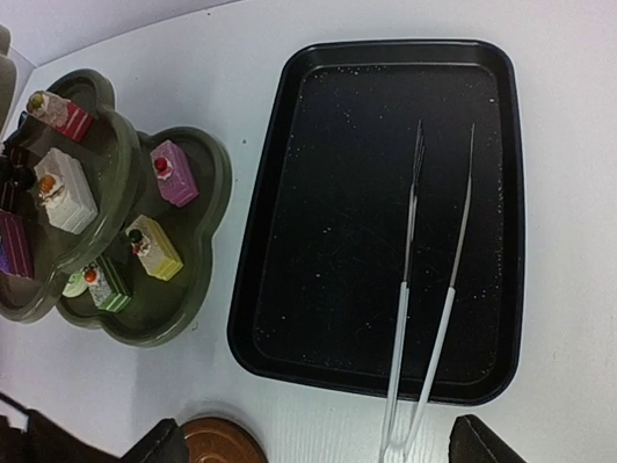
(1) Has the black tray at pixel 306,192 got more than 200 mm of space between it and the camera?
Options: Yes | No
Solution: Yes
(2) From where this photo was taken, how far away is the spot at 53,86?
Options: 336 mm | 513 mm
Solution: 336 mm
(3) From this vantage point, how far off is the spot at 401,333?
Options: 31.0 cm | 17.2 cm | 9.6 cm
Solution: 31.0 cm
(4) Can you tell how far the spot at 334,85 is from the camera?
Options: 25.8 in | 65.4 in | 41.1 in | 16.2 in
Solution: 16.2 in
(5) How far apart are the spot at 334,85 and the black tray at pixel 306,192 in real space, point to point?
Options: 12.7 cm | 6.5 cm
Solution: 12.7 cm
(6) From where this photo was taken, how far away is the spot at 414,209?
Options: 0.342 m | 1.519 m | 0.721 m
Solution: 0.342 m
